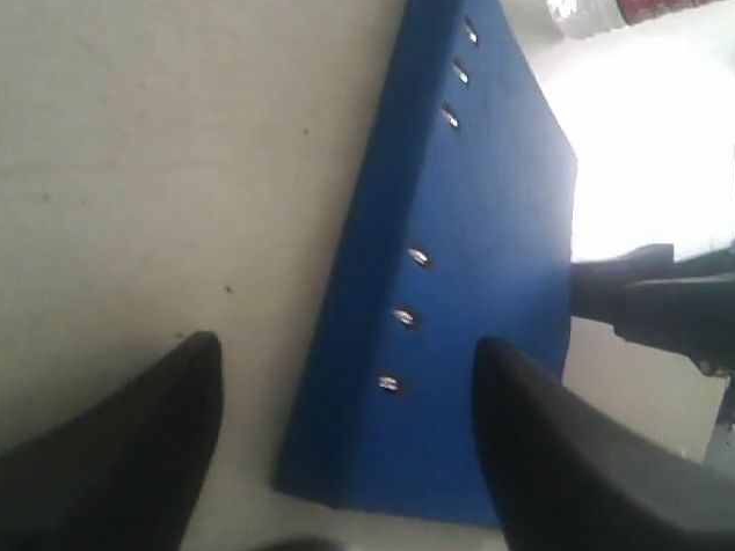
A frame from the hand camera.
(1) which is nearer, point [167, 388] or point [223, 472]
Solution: The closer one is point [167, 388].
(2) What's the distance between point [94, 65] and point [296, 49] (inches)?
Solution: 2.4 inches
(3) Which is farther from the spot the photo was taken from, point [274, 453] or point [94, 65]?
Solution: Looks like point [274, 453].
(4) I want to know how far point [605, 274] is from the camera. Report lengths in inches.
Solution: That's 10.4 inches.
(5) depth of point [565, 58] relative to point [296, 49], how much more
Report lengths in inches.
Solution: That's about 6.4 inches.
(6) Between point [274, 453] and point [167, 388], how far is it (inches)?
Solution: It comes to 2.6 inches.
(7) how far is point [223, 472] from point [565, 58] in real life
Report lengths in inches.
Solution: Just about 11.6 inches.
